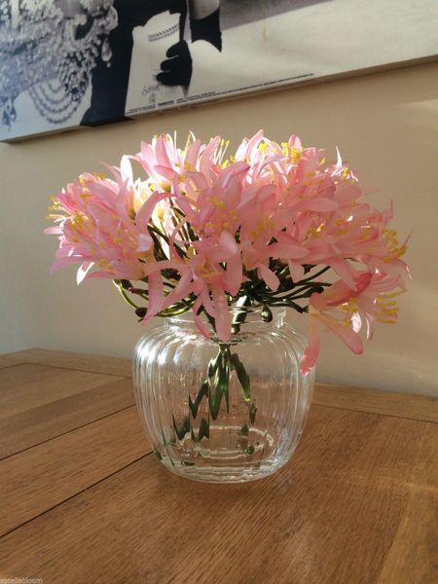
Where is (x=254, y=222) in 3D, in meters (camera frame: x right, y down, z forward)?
(0.03, -0.06, 0.42)

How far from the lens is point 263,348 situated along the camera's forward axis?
52cm

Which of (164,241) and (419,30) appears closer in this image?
(164,241)

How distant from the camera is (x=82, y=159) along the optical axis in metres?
1.31

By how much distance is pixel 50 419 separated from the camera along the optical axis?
78cm

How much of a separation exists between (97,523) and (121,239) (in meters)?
0.26

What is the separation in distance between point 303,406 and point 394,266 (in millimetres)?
182

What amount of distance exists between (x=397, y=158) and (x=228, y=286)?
632 millimetres

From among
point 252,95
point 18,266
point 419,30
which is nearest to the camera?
point 419,30

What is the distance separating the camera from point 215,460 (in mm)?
529

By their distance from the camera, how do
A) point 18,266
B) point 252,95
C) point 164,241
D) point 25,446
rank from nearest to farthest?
point 164,241 < point 25,446 < point 252,95 < point 18,266

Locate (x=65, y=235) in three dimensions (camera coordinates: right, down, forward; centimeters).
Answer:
(-14, -5, 47)

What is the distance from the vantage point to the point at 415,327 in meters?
0.94

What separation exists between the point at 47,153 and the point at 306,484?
1147 mm

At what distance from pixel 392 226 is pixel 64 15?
0.95m

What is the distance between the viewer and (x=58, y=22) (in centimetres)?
128

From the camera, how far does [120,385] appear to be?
0.97 metres

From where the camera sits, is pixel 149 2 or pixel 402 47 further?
pixel 149 2

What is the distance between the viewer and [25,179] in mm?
1437

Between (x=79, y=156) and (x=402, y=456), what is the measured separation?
1.05m

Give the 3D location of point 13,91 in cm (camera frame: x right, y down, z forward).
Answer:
(-55, -54, 137)

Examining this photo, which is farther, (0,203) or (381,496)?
(0,203)

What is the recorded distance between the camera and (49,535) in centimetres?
45
